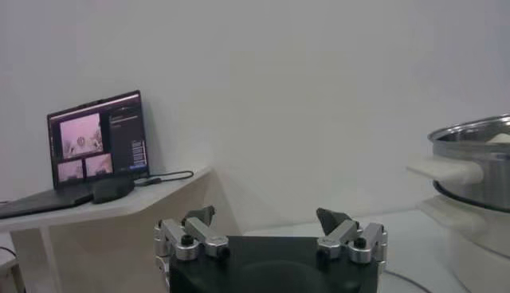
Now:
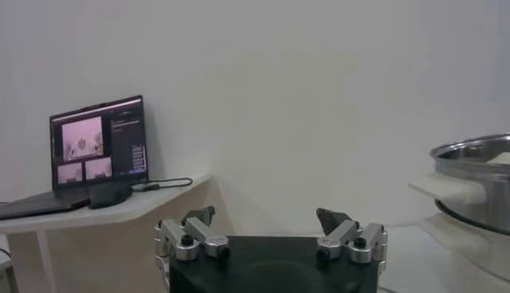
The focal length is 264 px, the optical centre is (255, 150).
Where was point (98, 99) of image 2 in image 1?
[95, 95]
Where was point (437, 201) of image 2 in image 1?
[435, 182]
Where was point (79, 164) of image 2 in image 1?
[79, 161]
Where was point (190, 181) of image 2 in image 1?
[191, 173]
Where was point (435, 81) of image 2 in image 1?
[432, 66]
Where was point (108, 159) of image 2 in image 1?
[108, 155]
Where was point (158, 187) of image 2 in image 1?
[160, 181]
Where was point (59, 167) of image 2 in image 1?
[59, 165]
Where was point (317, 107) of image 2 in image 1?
[315, 96]
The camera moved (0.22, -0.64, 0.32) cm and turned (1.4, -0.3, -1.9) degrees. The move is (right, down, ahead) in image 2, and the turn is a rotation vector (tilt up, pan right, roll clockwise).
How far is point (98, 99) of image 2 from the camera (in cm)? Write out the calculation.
Same point in image 1: (95, 95)
Lens distortion: small
Corrected for the turn = (95, 95) rotated by (-1.4, 0.3, 1.9) degrees = (99, 97)
Shift in y = 97 - 99 = -2 px, too small to triangulate
Depth by eye ≈ 87.9 cm
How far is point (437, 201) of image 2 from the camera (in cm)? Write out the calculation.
Same point in image 1: (435, 182)
Lens distortion: small
Corrected for the turn = (435, 182) rotated by (-1.4, 0.3, 1.9) degrees = (436, 195)
Shift in y = 195 - 201 = -6 px, too small to triangulate
Depth by eye ≈ 35.9 cm
